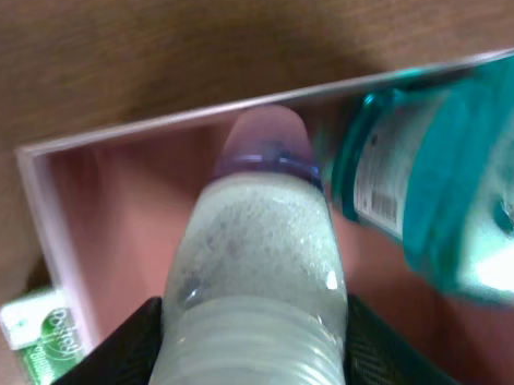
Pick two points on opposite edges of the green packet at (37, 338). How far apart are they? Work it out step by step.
Actual size ≈ 3.7 cm
Edges: (15, 349), (73, 322)
Apparent size = √((73 - 15)² + (349 - 322)²) = 64 px
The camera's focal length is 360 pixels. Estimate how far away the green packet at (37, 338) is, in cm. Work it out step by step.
Depth = focal length · actual size / apparent size = 360 · 3.7 / 64 = 20.8 cm
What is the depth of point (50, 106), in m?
0.210
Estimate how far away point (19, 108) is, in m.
0.209
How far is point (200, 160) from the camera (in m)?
0.216
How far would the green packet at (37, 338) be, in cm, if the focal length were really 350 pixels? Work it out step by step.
Depth = focal length · actual size / apparent size = 350 · 3.7 / 64 = 20.2 cm
